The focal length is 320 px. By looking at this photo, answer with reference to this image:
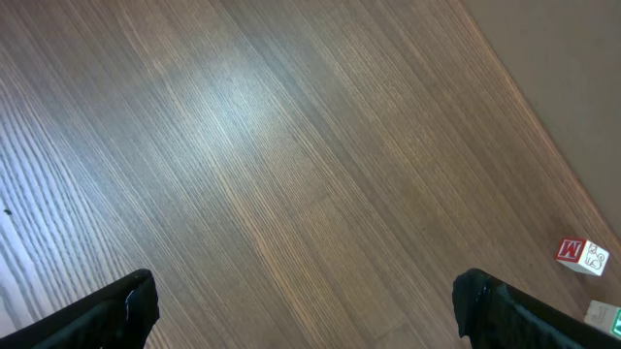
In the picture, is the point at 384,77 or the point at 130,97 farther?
the point at 384,77

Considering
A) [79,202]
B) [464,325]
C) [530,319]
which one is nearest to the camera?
[530,319]

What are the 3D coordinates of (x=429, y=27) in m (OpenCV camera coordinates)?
(0.149, -0.187, 0.397)

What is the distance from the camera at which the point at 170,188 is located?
335 mm

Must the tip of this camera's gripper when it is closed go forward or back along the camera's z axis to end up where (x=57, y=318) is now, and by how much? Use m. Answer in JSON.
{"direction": "back", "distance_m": 0.031}

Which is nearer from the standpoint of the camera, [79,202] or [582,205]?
[79,202]

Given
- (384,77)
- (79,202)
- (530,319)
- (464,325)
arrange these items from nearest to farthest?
(530,319) < (464,325) < (79,202) < (384,77)

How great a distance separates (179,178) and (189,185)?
0.53 inches

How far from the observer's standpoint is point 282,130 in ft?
1.173

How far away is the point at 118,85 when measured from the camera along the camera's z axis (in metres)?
0.342

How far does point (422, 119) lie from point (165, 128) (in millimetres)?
296

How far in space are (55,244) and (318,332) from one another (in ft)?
0.932

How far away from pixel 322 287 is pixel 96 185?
262 mm

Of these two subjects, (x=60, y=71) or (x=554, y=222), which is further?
(x=554, y=222)

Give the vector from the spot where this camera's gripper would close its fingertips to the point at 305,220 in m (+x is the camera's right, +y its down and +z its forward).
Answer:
(-0.006, 0.016, 0.252)

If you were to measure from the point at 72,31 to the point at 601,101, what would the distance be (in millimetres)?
651

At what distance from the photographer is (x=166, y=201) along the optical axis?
0.333 metres

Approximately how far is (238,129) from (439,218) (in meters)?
0.252

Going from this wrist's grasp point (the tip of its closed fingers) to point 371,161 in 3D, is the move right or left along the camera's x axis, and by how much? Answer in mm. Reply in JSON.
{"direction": "right", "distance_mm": 69}

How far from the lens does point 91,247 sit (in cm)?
31.9

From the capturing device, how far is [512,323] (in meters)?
0.073

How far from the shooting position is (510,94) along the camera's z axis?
1.304 feet

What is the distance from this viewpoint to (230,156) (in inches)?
13.66

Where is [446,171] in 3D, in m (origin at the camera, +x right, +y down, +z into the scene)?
(0.161, -0.005, 0.374)

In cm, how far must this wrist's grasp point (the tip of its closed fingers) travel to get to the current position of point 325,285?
26.1

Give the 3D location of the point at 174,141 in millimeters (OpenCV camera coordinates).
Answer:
(-150, -37, 342)

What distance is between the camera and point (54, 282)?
0.311 meters
